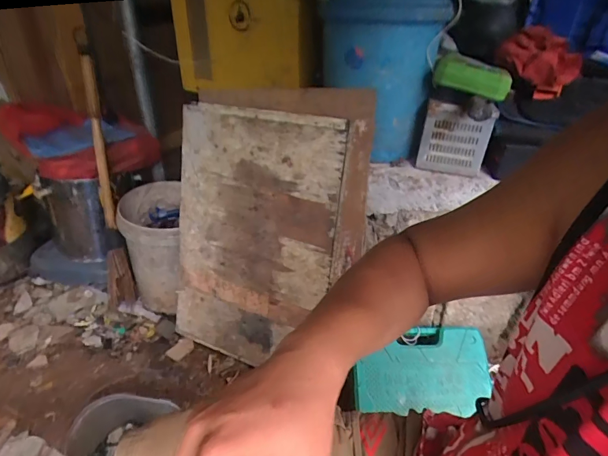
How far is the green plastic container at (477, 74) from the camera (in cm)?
80.1
